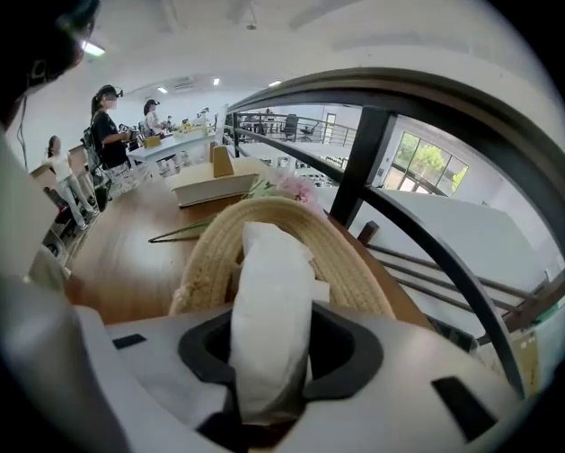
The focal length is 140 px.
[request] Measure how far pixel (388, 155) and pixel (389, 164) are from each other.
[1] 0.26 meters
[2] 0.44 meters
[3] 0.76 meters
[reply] 2
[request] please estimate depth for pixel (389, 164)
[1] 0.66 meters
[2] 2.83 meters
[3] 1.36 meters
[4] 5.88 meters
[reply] 4
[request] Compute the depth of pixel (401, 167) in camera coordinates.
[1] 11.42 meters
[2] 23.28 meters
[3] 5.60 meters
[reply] 3
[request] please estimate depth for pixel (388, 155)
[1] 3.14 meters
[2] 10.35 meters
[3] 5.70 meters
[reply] 3
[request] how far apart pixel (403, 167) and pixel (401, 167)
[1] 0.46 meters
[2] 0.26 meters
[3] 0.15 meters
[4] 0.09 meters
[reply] 3
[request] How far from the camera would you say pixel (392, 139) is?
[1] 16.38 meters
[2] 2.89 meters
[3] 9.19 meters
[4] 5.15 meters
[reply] 4
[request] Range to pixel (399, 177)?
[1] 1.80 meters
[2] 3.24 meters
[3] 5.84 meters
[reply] 3
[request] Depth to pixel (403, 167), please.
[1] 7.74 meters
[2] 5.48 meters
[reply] 2
